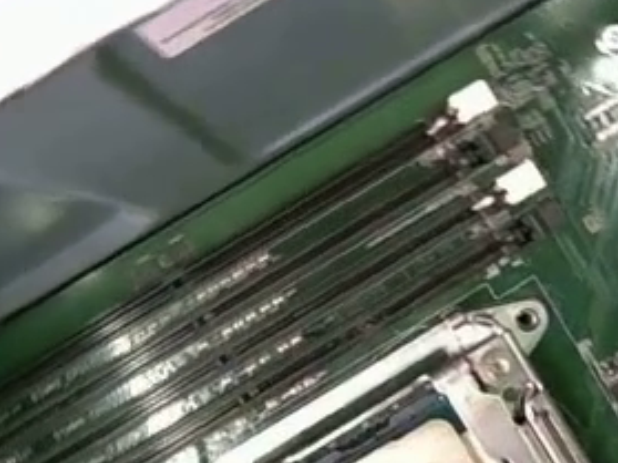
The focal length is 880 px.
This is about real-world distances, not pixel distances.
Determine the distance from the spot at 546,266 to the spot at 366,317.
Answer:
4.4 centimeters
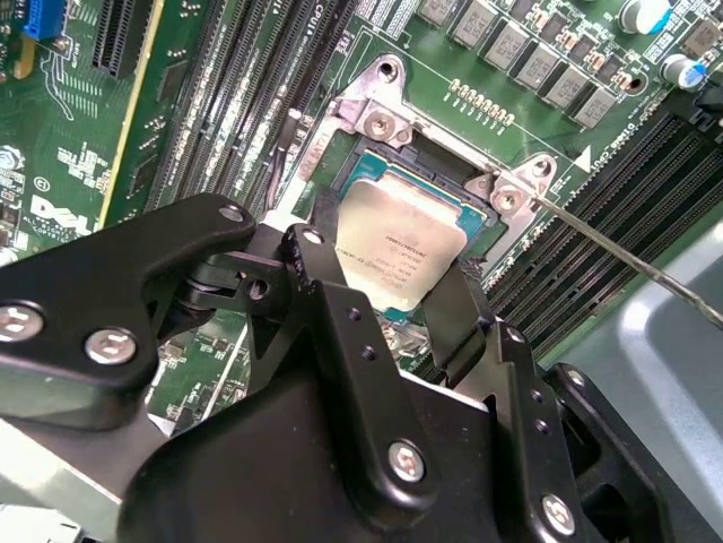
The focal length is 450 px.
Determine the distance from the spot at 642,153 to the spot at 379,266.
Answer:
8.7 centimeters
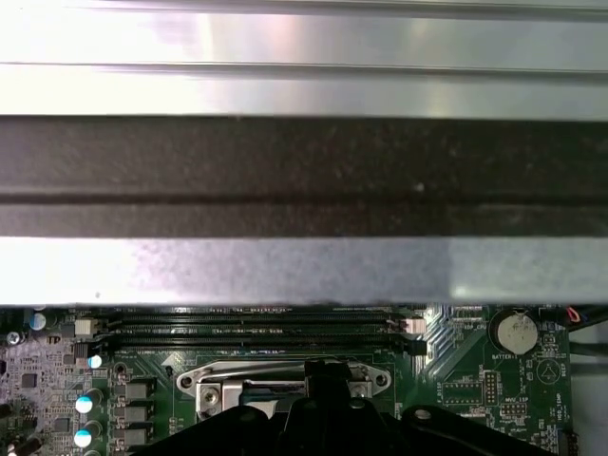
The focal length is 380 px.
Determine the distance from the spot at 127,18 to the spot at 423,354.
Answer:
24.1 centimeters
